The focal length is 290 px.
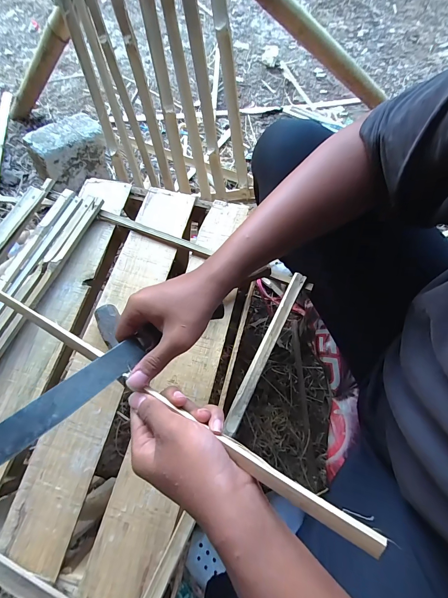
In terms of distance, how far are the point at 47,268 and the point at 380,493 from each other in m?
0.568

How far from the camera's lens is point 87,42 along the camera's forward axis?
24.26 inches

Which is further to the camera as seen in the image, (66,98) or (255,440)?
(66,98)

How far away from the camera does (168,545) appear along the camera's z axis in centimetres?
35.9

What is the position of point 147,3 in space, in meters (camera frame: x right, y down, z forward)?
(-0.155, -0.590, 0.552)

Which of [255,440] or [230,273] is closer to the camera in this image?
[230,273]

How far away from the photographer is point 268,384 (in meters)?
0.751

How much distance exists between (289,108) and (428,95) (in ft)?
3.216

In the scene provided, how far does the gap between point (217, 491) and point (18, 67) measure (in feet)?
5.273

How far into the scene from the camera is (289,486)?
0.226 meters

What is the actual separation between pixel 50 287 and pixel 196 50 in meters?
0.597

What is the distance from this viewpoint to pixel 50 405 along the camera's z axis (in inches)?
10.00

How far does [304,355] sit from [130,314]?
0.597 meters

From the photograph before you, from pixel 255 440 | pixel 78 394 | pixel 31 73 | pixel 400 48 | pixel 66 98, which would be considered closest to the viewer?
pixel 78 394

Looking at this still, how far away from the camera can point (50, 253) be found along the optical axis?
462 mm

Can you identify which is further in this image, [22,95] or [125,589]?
[22,95]

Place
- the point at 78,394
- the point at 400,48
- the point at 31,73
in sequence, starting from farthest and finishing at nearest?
the point at 400,48, the point at 31,73, the point at 78,394

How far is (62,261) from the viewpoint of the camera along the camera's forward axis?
46.7cm

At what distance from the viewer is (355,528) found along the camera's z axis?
0.207 metres

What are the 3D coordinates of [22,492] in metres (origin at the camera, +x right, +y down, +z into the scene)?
(-0.269, 0.257, 0.381)

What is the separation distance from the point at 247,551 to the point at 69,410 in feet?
0.594

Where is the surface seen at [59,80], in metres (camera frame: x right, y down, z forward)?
(-0.643, -0.854, 1.067)

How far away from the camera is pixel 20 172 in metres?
0.902
